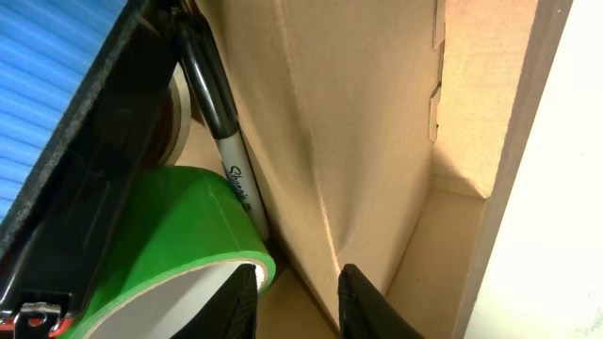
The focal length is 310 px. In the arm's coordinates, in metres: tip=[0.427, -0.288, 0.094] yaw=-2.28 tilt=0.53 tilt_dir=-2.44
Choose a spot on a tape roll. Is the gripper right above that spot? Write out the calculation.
Tape roll: at (185, 239)
Going straight down, the gripper lands at: (234, 184)
Gap right in the picture ≈ -0.027 m
Gap up in the picture ≈ -0.001 m
Picture right, in the arm's axes = (cos(yaw), sin(yaw)) = (cos(-2.28), sin(-2.28)) = (-0.651, -0.759)
Picture up, in the arm's axes = (-sin(yaw), cos(yaw)) = (0.759, -0.651)
Move = gap right * picture right + gap up * picture up = -0.027 * (-0.651, -0.759) + (-0.001) * (0.759, -0.651) = (0.017, 0.021) m
New position = tip + move = (0.427, -0.288) + (0.017, 0.021) = (0.444, -0.267) m
Length of the move = sqrt(0.017^2 + 0.021^2) = 0.027 m
Lined up (within 0.02 m)? 0.027 >= 0.02, so no
